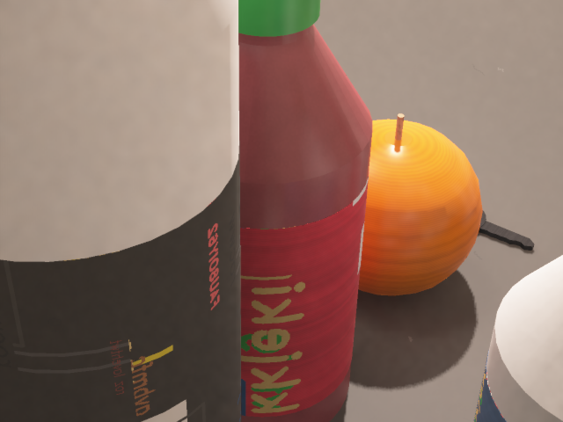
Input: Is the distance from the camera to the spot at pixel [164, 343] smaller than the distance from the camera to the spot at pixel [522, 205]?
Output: yes
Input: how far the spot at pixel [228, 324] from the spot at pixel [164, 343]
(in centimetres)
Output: 2.4
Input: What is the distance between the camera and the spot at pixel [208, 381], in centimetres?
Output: 23.2
